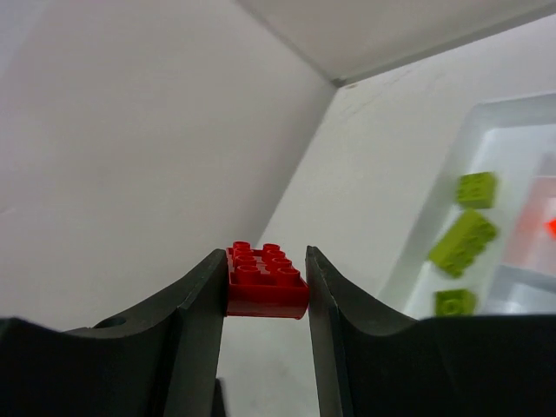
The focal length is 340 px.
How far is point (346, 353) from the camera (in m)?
0.057
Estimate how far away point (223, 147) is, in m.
0.758
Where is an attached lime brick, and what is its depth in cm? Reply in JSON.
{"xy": [454, 252], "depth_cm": 31.4}
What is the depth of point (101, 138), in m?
0.657
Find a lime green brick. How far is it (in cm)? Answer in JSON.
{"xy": [454, 301], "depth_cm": 29.9}
